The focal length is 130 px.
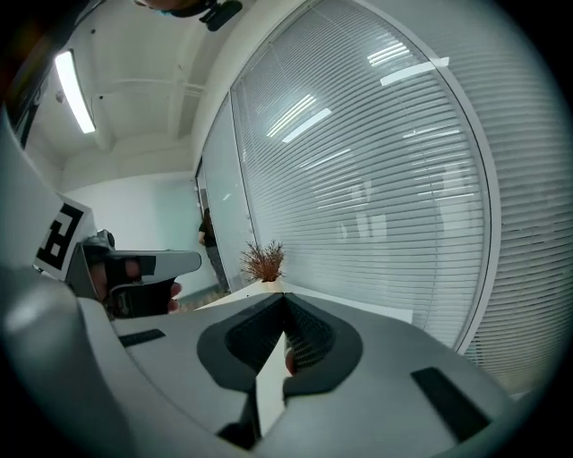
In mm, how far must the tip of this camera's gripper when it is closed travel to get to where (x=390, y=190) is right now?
420

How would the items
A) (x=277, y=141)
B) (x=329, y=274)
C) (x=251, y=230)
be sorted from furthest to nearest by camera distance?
(x=251, y=230) > (x=277, y=141) > (x=329, y=274)

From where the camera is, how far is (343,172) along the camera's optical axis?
16.95 inches

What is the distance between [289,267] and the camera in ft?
2.397

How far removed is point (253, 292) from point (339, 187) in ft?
2.179

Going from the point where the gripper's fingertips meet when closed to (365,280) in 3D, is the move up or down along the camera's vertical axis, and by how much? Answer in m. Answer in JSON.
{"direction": "down", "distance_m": 0.150}

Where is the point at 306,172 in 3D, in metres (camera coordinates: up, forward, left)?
(0.222, 0.536, -0.080)

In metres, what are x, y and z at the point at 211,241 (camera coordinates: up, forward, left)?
(-0.264, 2.115, 1.284)

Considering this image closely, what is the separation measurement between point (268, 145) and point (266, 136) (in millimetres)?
58

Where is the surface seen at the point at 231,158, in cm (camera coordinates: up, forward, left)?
(54.4, 98.7, 45.3)

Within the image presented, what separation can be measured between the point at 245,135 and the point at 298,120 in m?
0.477

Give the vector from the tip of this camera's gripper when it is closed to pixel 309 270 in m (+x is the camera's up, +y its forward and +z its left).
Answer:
(-0.166, 0.525, -0.114)

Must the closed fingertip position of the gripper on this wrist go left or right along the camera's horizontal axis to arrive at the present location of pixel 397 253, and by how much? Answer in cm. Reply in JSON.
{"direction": "right", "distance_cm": 35.1}

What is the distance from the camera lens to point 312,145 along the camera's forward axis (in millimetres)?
490

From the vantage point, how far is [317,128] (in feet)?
1.491

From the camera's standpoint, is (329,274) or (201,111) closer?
(329,274)

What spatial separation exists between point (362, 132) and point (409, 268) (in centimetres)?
45.7

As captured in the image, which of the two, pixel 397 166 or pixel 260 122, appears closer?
pixel 397 166

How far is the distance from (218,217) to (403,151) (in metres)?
1.647

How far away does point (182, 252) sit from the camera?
126mm

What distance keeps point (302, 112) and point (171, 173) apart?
287.9cm

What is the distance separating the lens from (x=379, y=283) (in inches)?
15.81

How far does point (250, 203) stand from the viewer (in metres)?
0.899

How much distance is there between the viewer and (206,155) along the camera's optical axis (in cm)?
153.5

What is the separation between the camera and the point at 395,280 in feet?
1.186

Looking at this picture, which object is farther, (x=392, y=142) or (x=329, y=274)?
(x=329, y=274)

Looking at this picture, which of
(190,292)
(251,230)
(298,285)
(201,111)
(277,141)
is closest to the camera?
(277,141)
